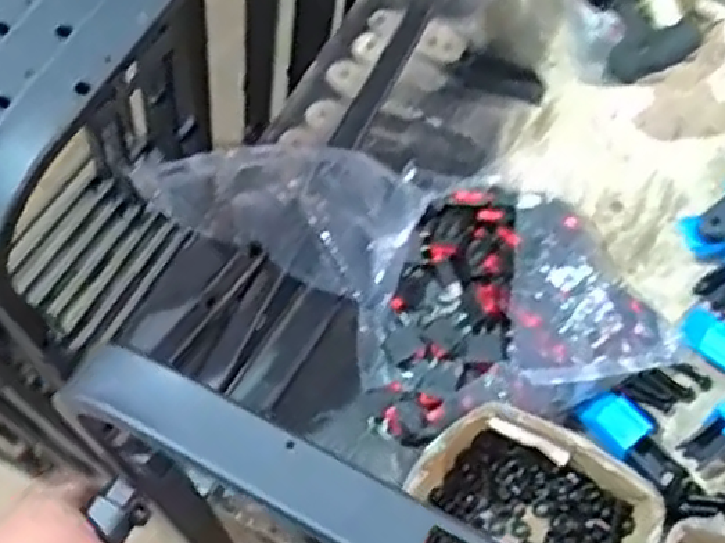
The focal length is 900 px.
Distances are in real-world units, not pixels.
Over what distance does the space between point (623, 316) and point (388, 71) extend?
318 mm

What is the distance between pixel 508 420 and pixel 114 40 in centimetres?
34.9

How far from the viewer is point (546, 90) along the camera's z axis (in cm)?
80.7

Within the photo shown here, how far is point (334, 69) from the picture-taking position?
0.834 metres

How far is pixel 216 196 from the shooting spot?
30.01 inches

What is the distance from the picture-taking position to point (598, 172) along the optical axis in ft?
2.562

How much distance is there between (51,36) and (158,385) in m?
0.210

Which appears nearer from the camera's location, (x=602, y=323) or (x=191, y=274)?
(x=602, y=323)

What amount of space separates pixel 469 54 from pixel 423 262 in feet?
0.702

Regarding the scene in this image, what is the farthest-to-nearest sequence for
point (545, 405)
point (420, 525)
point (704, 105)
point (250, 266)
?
point (704, 105), point (250, 266), point (545, 405), point (420, 525)

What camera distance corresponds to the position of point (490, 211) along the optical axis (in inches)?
28.21

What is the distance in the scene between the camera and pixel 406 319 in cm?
71.2

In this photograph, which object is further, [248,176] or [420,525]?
[248,176]

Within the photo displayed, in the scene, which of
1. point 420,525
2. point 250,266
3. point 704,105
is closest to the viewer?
point 420,525

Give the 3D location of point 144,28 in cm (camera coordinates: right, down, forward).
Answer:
(-11.5, -12.9, 47.9)

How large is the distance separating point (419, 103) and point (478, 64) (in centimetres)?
6.4

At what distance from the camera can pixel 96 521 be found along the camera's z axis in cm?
53.1

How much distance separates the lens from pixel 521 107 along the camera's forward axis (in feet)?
2.641

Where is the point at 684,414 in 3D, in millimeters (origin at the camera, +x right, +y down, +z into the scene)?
(249, 111, 687)

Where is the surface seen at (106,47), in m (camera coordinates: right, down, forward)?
(-0.133, -0.116, 0.472)

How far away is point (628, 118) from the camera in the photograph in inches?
31.34

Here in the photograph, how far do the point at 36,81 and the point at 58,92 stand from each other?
0.047ft
